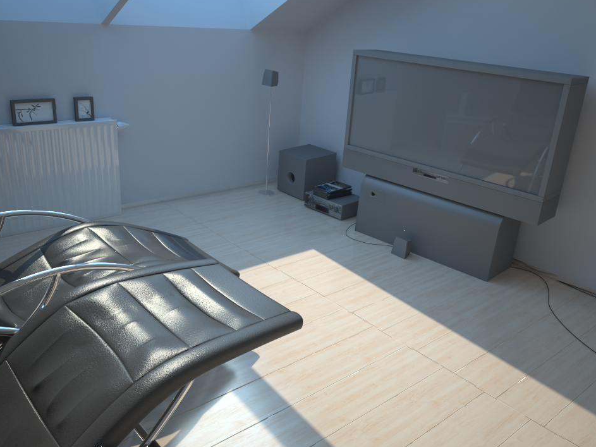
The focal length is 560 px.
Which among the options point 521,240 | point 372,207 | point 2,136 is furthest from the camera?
point 372,207

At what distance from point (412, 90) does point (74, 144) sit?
101 inches

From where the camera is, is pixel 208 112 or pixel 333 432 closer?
pixel 333 432

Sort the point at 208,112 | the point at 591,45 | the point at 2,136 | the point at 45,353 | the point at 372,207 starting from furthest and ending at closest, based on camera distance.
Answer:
the point at 208,112 → the point at 372,207 → the point at 2,136 → the point at 591,45 → the point at 45,353

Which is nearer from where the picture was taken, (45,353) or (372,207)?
(45,353)

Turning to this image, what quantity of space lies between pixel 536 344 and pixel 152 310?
90.6 inches

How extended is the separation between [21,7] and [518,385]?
13.1 ft

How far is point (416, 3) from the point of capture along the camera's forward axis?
4.53 meters

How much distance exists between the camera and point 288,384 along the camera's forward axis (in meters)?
2.75

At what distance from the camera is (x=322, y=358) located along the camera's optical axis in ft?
9.75

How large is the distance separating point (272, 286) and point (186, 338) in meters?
1.88

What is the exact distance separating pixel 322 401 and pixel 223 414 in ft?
1.53

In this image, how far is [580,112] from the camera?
3.63m

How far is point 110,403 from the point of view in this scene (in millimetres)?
1622

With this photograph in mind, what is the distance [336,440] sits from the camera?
95.0 inches

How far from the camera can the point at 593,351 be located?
320cm

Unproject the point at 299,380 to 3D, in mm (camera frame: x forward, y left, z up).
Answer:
(2785, -6, -783)

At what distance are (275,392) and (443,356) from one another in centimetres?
98

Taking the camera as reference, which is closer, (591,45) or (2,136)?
(591,45)

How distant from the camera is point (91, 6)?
4.24 meters

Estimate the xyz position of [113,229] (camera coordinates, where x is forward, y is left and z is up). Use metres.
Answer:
(3.06, 1.00, -0.03)

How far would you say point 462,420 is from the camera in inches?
102

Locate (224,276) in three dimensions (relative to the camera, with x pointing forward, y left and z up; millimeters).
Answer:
(2292, 302, -217)
